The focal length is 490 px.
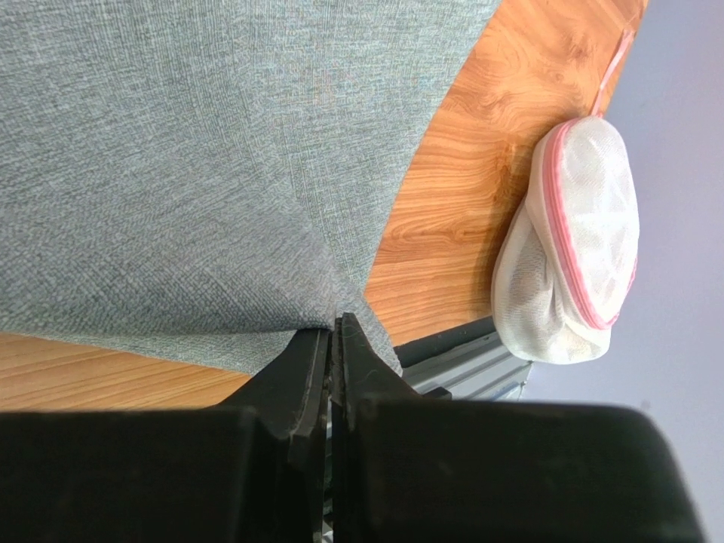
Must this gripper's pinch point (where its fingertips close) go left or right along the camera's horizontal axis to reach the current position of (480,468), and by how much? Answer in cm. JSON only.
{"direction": "right", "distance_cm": 1.8}

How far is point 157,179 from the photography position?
131 mm

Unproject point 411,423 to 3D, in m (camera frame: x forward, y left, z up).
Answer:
(0.034, -0.003, -0.011)

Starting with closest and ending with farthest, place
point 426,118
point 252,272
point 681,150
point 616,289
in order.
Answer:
1. point 252,272
2. point 426,118
3. point 616,289
4. point 681,150

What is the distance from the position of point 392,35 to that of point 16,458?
0.191 metres

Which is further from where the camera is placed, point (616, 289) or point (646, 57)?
point (646, 57)

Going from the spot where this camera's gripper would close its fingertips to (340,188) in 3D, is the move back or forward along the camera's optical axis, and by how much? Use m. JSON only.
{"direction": "forward", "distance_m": 0.039}

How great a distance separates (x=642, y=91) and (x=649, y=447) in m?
0.491

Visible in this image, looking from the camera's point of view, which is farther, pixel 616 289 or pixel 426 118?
pixel 616 289

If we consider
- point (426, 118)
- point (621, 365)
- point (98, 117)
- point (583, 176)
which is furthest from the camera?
point (621, 365)

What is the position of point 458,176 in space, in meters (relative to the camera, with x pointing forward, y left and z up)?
(0.282, -0.054, 0.055)

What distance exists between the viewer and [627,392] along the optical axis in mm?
479

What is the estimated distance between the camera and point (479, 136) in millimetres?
283

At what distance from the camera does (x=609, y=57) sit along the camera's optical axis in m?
0.385

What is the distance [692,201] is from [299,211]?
398 millimetres

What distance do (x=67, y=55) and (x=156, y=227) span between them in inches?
1.82

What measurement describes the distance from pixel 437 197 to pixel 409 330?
87 mm

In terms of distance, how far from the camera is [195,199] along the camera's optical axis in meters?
0.140

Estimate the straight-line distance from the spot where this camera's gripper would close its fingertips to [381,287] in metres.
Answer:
0.119

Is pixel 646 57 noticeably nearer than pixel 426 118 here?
No

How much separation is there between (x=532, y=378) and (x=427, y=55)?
427mm

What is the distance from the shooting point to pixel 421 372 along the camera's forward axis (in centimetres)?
34.6

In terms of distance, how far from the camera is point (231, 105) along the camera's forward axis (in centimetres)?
14.6

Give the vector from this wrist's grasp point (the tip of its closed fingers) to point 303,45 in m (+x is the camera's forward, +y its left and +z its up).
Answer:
(0.015, 0.009, 0.094)

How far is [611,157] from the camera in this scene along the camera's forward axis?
1.158 ft

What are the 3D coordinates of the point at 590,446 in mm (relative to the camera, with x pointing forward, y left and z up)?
(33, -15, -12)

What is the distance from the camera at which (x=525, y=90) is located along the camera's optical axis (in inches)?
11.91
